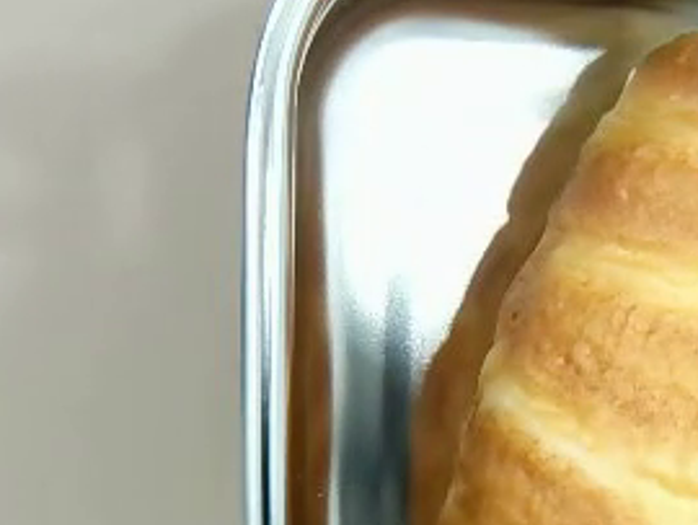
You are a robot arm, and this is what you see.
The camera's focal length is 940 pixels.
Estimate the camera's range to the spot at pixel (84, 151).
I'd estimate 10.2 in.

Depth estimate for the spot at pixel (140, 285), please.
10.4 in.

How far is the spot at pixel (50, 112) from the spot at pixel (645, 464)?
I'd say 7.3 in.

